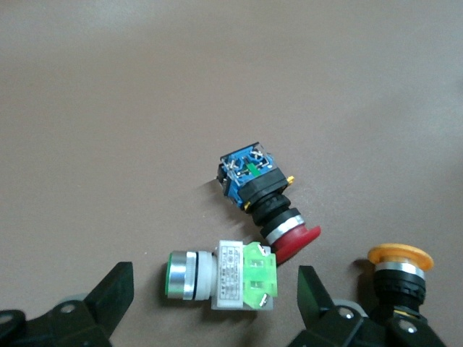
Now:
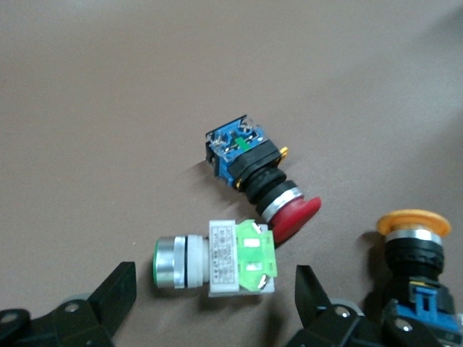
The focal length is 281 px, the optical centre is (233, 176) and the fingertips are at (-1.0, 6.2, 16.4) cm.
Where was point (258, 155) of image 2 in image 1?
[267, 182]
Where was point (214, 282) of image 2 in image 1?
[221, 298]
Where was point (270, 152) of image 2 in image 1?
[278, 179]
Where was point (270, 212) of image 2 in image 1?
[274, 236]
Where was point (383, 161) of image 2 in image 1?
[377, 194]
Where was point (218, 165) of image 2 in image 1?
[229, 186]
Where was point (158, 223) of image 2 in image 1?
[168, 235]
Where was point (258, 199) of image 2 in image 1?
[264, 222]
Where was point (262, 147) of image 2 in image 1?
[271, 174]
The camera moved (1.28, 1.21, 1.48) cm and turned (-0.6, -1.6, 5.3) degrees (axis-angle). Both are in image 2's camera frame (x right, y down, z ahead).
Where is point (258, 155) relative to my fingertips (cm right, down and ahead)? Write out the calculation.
In image 1: (267, 182)
Lens distortion: small
Without the rotation = (267, 182) rotated by (0.6, 1.6, -5.3) degrees = (275, 176)
Shift in y = 176 - 155 = 21 px
Pixels from centre = 176 - 176 = 0 px
Depth = (focal length * move down - pixels from centre * move ahead) / shift = (281 * 1.21 - 0 * 1.48) / 21 = (340.01 - 0) / 21 = 340.01 / 21 = 16.2 cm
Right of the camera = (x - centre x) * depth / focal length = (258 - 233) * 16.2 / 281 = 1.4 cm
Down from the camera = (y - centre y) * depth / focal length = (155 - 176) * 16.2 / 281 = -1.2 cm
Offset = (right, down, depth) - fingertips = (1.4, -1.2, 16.2) - (-1.0, 6.2, 16.4) = (2.4, -7.4, -0.2) cm
Between the fingers? no
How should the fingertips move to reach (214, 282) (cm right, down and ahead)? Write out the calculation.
In image 1: (221, 298)
Lens distortion: small
Without the rotation = (221, 298) rotated by (0.6, 1.6, -5.3) degrees = (240, 295)
Shift in x = 240 - 214 = 26 px
Pixels from centre = 240 - 233 = 7 px
Depth = (focal length * move right - pixels from centre * move ahead) / shift = (281 * 1.28 - 7 * 1.48) / 26 = (359.68 - 10.36) / 26 = 349.32 / 26 = 13.4 cm
Right of the camera = (x - centre x) * depth / focal length = (214 - 233) * 13.4 / 281 = -0.9 cm
Down from the camera = (y - centre y) * depth / focal length = (282 - 176) * 13.4 / 281 = 5.1 cm
Offset = (right, down, depth) - fingertips = (-0.9, 5.1, 13.4) - (-1.0, 6.2, 16.4) = (0.1, -1.1, -3.0) cm
Between the fingers? maybe
